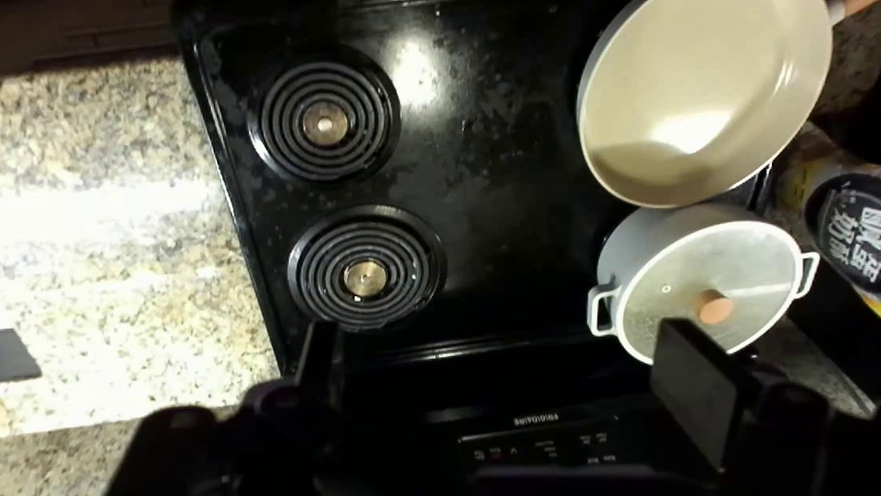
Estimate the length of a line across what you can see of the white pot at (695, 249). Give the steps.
True span ≈ 32.1 cm
Edge pixels: (590, 290), (814, 273)
Span in the image = √((814 - 590)² + (290 - 273)²) = 225 px
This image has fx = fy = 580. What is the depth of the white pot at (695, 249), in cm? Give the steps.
Depth = focal length · true span / span in the image = 580 · 32.1 / 225 = 82.7 cm
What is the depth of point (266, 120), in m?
0.72
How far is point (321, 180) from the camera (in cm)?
77.7
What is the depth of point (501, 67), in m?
0.72
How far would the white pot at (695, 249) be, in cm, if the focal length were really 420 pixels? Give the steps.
Depth = focal length · true span / span in the image = 420 · 32.1 / 225 = 59.9 cm
